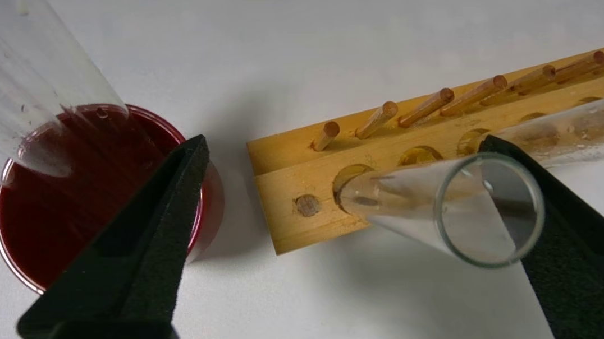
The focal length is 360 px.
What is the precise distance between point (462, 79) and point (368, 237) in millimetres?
134

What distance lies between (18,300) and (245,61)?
0.21 m

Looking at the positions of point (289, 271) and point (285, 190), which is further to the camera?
point (289, 271)

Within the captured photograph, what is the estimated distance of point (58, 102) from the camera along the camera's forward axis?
5.03 inches

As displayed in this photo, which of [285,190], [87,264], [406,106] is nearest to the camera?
[87,264]

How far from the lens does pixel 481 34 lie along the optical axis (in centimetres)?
26.3

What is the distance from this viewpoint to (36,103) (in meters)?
0.12

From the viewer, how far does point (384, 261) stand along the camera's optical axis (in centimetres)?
24.3

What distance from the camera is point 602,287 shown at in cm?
6.8

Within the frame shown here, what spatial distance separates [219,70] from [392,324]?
0.682 ft

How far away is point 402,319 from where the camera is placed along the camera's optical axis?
23.9cm

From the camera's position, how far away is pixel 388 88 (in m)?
0.26

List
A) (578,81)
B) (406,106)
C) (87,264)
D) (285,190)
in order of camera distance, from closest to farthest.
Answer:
1. (87,264)
2. (285,190)
3. (578,81)
4. (406,106)

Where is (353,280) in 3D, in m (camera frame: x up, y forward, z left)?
(-0.074, 0.241, -0.035)

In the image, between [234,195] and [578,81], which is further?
[234,195]

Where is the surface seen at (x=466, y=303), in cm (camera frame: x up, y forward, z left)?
(-9.1, 24.2, -11.2)

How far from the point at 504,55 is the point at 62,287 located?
29.5 centimetres

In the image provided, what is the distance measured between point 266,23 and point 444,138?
6.33 inches

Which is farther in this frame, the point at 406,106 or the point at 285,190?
the point at 406,106

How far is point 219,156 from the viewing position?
0.811ft

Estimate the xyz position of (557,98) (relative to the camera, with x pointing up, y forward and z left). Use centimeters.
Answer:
(3.4, 16.6, -12.2)

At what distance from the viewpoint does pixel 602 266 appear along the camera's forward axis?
0.230ft
